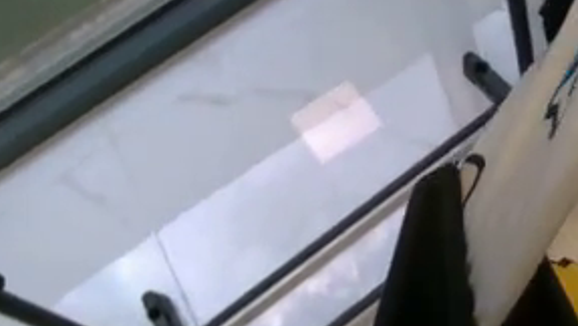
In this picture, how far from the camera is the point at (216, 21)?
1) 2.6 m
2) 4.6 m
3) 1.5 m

3

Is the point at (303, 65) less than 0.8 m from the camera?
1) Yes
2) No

2

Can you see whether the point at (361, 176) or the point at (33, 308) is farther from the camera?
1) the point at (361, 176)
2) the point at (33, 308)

1

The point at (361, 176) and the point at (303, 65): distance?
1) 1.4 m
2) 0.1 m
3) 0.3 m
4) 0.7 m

3

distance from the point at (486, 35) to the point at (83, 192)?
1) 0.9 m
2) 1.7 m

1

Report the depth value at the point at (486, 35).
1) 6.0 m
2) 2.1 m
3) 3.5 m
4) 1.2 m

4

